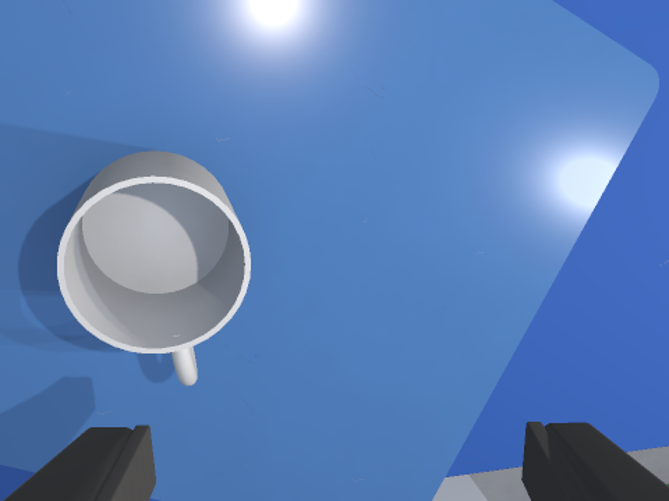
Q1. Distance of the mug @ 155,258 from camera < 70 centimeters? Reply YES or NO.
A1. YES

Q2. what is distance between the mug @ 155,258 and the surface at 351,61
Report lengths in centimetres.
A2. 16.8

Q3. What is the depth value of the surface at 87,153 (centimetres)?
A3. 35.4

